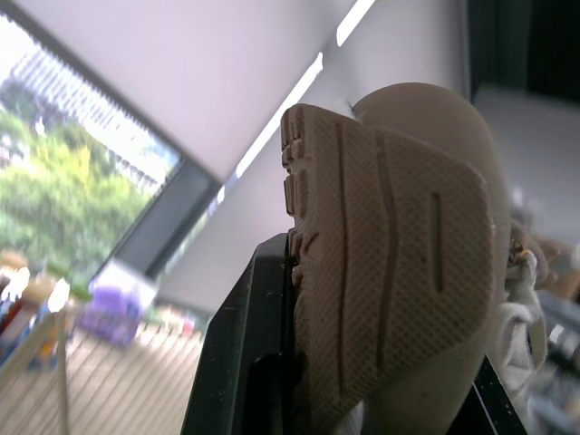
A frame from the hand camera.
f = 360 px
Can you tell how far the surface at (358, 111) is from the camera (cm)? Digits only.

7.2

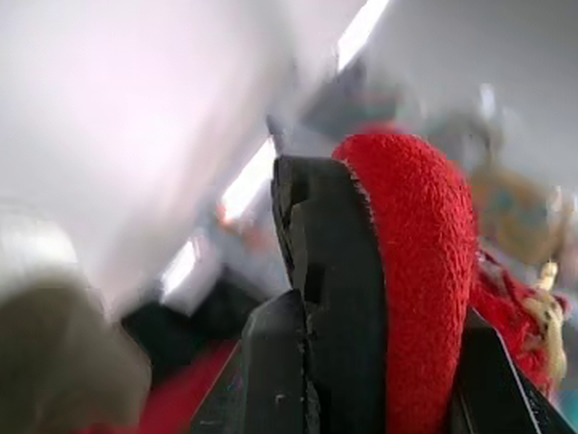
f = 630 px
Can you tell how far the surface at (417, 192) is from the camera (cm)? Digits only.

7.6

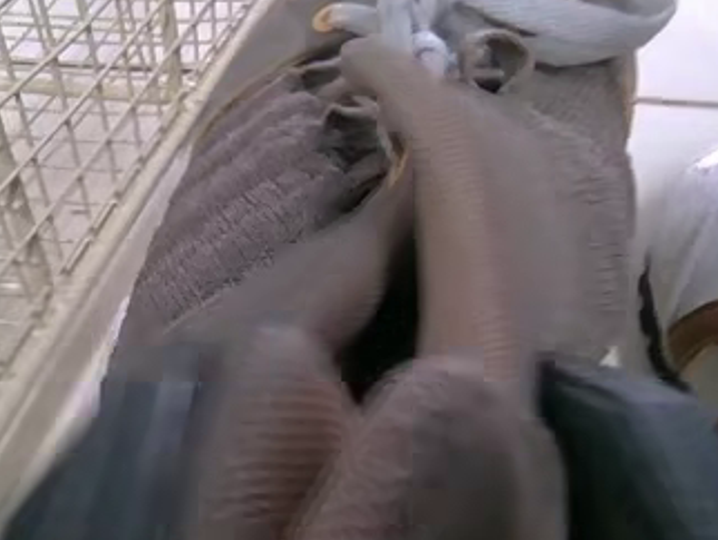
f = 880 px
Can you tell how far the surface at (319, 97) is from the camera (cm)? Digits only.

14.2

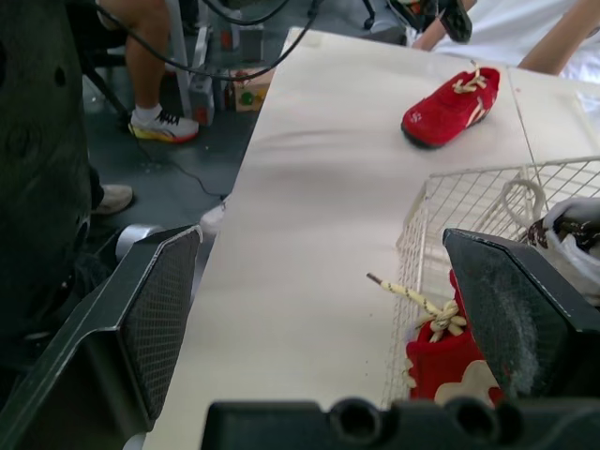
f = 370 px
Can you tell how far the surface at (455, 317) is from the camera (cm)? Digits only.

20.7

